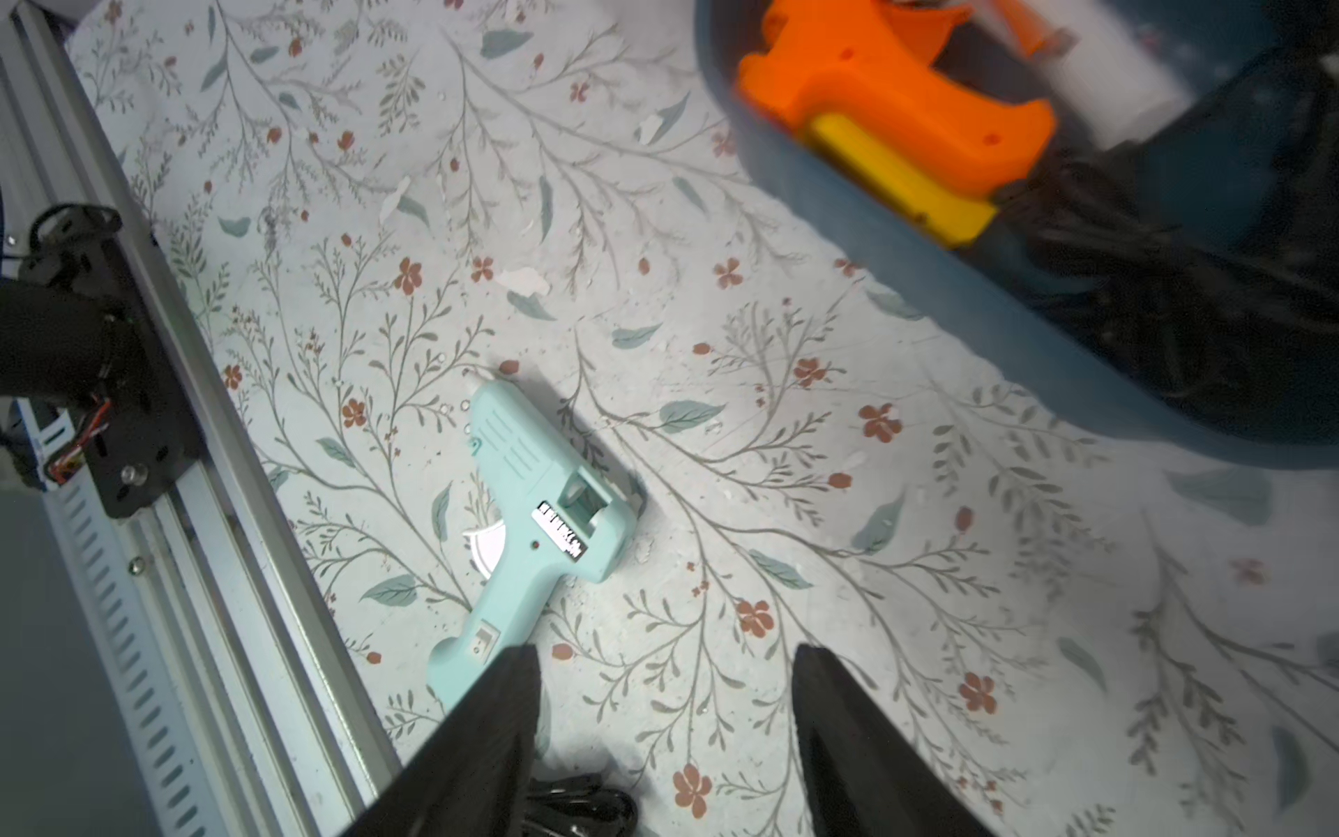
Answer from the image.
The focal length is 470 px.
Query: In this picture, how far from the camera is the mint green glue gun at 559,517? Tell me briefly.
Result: The depth of the mint green glue gun at 559,517 is 20.5 centimeters.
